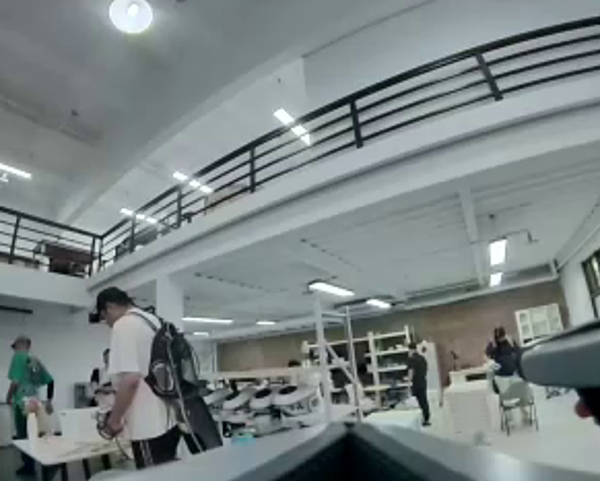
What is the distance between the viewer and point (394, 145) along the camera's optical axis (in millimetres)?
2329

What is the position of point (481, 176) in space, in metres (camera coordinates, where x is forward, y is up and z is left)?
(2.088, 0.512, -1.347)

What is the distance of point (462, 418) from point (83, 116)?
8.062 m

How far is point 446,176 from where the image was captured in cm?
213.8

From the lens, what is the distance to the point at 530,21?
2.363 metres

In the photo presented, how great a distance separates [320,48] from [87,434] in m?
4.636

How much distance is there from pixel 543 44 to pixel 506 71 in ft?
1.733

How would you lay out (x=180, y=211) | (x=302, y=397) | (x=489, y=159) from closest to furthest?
(x=489, y=159)
(x=302, y=397)
(x=180, y=211)

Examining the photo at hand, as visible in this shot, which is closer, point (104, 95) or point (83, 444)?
point (83, 444)

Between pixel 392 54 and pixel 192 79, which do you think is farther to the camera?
pixel 192 79

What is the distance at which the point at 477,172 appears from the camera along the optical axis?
203.0 centimetres

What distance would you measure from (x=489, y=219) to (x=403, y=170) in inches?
77.03

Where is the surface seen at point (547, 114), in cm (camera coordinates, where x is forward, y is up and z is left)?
(179.6, 98.8, -177.1)

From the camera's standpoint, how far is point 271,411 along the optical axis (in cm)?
257.1

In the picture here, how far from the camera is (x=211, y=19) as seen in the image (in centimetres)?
382.8

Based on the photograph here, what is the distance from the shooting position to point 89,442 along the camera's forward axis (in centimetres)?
172.8

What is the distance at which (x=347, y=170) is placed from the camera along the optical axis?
2.506 meters

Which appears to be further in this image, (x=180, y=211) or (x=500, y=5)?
(x=180, y=211)

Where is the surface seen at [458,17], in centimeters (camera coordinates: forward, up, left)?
(283.4, 255.4, -165.7)

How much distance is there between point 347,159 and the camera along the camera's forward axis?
253.4 cm

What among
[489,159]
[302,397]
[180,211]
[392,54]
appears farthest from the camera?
[180,211]

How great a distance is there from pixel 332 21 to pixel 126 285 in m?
4.487

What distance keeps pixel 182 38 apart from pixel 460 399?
652.5cm
